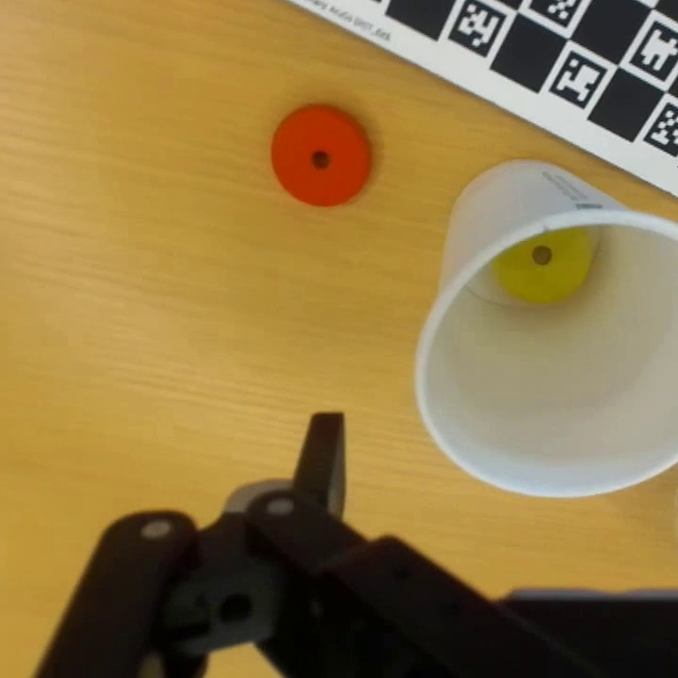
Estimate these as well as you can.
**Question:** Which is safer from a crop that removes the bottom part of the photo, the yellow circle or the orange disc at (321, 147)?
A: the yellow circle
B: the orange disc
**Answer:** B

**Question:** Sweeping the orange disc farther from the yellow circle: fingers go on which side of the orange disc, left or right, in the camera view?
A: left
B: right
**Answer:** B

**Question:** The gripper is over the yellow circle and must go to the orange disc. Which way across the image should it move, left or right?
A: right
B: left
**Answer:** B

